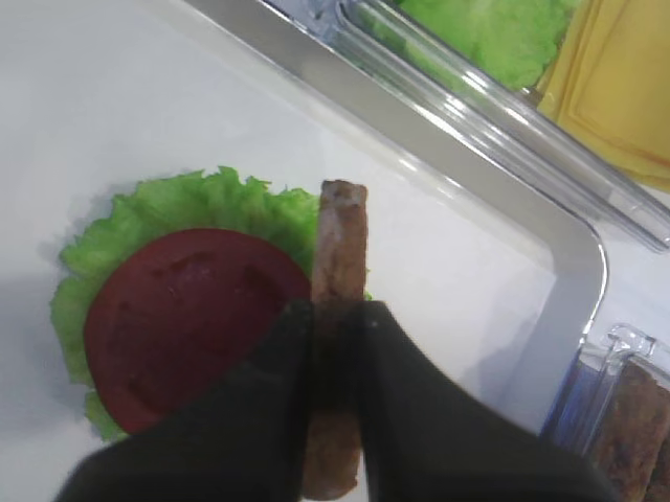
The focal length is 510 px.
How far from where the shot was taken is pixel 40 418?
0.200m

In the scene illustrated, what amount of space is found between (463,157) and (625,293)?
0.134 m

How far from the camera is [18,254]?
0.653 ft

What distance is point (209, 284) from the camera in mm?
189

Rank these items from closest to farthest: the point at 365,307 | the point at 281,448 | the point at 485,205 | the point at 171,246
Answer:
the point at 281,448 < the point at 365,307 < the point at 171,246 < the point at 485,205

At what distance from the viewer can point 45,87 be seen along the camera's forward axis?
20.3 centimetres

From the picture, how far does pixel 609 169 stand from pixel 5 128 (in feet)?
0.758

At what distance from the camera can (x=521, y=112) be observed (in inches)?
7.29

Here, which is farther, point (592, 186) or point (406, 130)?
point (406, 130)

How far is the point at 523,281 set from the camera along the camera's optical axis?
266 mm

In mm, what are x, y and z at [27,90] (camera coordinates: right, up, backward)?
(-121, 57, -202)

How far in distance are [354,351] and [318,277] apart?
0.020m

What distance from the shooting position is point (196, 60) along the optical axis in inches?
8.68

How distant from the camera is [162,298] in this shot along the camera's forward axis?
7.23 inches

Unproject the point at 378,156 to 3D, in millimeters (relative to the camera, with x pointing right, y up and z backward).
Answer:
(19, 38, -244)

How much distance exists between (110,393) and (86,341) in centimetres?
2.0

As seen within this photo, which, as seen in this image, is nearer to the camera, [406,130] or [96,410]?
[96,410]

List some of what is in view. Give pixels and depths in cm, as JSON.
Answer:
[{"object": "brown patty", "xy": [340, 263], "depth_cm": 12.4}]
